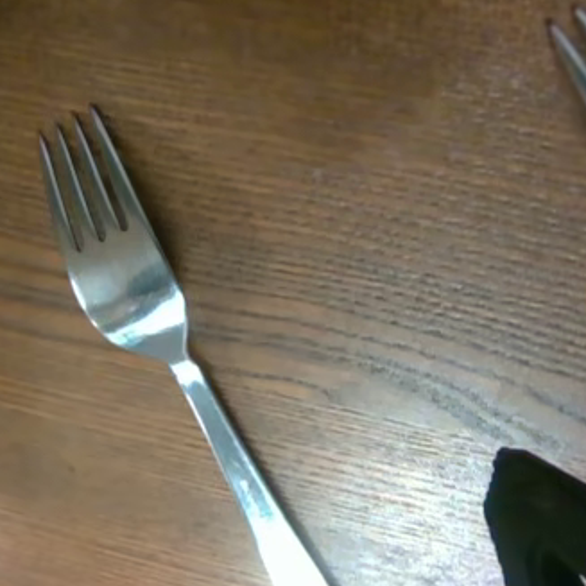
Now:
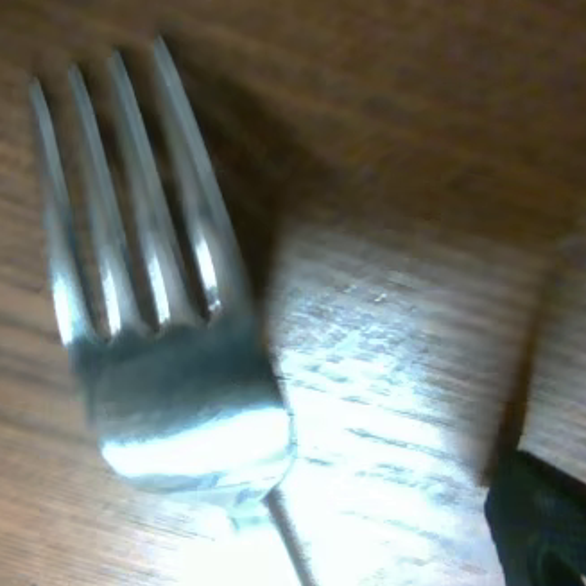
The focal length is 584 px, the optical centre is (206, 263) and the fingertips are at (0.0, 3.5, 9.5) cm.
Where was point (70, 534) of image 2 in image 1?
[92, 416]
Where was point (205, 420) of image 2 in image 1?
[140, 304]
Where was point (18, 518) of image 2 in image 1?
[60, 411]
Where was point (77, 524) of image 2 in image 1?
[94, 407]
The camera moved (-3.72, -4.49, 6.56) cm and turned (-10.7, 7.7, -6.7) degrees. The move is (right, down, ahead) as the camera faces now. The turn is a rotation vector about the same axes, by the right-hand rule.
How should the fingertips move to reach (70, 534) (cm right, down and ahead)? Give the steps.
In image 1: (92, 416)
Lens distortion: small
Without the rotation = (92, 416) rotated by (10.7, -7.7, 6.7) degrees = (1, 288)
Shift in y = 288 - 534 = -246 px
Pixels from centre = 288 - 263 = 25 px
Depth = (focal length * move down - pixels from centre * move ahead) / shift = (584 * (-4.49) - 25 * 6.56) / (-246) = (-2622.16 - 164) / (-246) = -2786.16 / (-246) = 11.3 cm
Right of the camera = (x - centre x) * depth / focal length = (70 - 206) * 11.3 / 584 = -2.6 cm
Down from the camera = (y - centre y) * depth / focal length = (534 - 263) * 11.3 / 584 = 5.2 cm
From the fingertips = (right, down, depth) - fingertips = (-2.6, 5.2, 11.3) - (0.0, 3.5, 9.5) = (-2.6, 1.7, 1.8) cm
Would closing now pinch that exact spot? no
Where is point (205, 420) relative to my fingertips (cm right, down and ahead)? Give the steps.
In image 1: (140, 304)
Lens distortion: small
Without the rotation = (140, 304) rotated by (10.7, -7.7, 6.7) degrees = (60, 181)
Shift in y = 181 - 420 = -239 px
Pixels from centre = 181 - 263 = -82 px
Depth = (focal length * move down - pixels from centre * move ahead) / shift = (584 * (-4.49) - (-82) * 6.56) / (-239) = (-2622.16 - (-537.92)) / (-239) = -2084.24 / (-239) = 8.7 cm
Right of the camera = (x - centre x) * depth / focal length = (205 - 206) * 8.7 / 584 = 0.0 cm
Down from the camera = (y - centre y) * depth / focal length = (420 - 263) * 8.7 / 584 = 2.3 cm
From the fingertips = (right, down, depth) - fingertips = (0.0, 2.3, 8.7) - (0.0, 3.5, 9.5) = (0.0, -1.2, -0.8) cm
Would closing now pinch that exact spot? maybe
